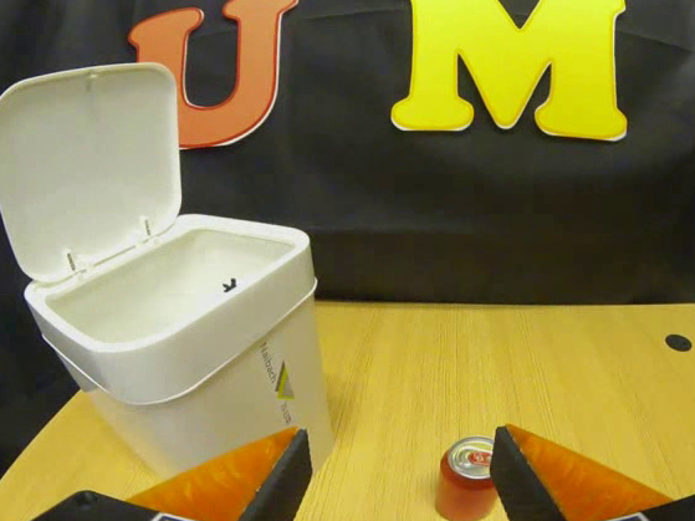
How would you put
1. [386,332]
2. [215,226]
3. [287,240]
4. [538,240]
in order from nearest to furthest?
[287,240] < [215,226] < [538,240] < [386,332]

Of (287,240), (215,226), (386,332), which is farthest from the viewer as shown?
(386,332)

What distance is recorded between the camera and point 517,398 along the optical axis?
0.462m

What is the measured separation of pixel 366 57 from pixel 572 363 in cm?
59.1

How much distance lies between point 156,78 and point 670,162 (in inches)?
27.74

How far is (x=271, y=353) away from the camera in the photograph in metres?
0.287

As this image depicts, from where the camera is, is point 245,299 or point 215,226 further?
point 215,226

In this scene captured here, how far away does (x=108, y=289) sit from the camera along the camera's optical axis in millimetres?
319

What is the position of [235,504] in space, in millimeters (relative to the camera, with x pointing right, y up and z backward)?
(-34, -75, -88)

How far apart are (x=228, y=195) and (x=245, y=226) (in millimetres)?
291

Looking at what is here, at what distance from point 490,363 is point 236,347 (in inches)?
16.41

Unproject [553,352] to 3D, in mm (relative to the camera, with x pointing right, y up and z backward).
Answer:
(313, -161, -535)

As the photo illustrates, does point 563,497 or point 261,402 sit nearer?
point 563,497

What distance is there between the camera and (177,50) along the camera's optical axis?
0.533m

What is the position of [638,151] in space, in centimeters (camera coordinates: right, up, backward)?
(43.3, 19.9, -46.6)

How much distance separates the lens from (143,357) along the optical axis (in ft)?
0.622

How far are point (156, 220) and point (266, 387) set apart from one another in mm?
223

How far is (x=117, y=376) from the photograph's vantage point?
0.192m

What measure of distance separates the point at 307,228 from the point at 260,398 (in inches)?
15.05

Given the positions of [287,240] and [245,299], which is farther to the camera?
[287,240]

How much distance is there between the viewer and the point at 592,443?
0.361 meters

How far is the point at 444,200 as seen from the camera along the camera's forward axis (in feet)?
1.855

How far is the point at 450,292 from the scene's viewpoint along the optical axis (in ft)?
2.156
